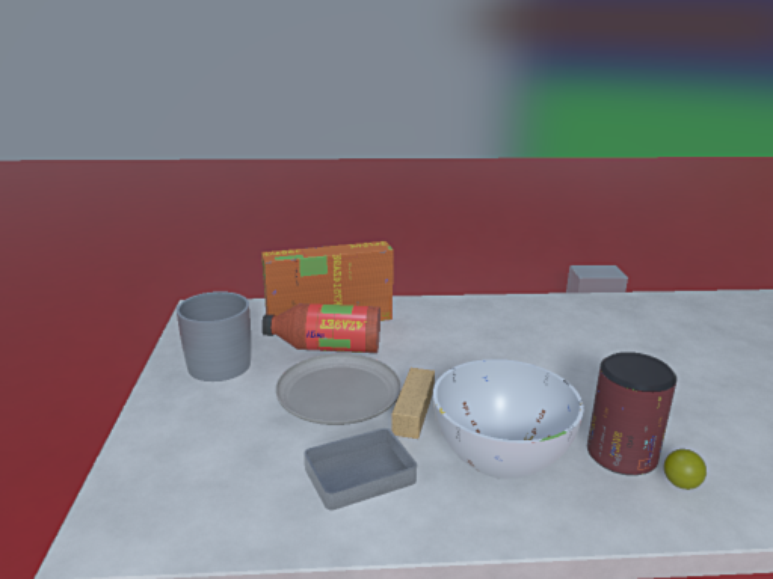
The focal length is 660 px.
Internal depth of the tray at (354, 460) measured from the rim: 1.8 centimetres
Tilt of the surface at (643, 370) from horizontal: 0°
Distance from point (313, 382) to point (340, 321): 9.1 centimetres
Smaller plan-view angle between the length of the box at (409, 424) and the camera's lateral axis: 76°
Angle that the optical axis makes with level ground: 24°
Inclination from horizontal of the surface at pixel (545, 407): 64°
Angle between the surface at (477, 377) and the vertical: 12°
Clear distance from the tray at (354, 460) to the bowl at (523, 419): 3.7 centimetres
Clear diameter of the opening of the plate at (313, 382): 15.0 centimetres
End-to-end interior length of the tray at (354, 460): 9.3 centimetres
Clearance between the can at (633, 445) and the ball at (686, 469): 0.8 centimetres
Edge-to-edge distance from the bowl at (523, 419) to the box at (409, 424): 3.0 centimetres
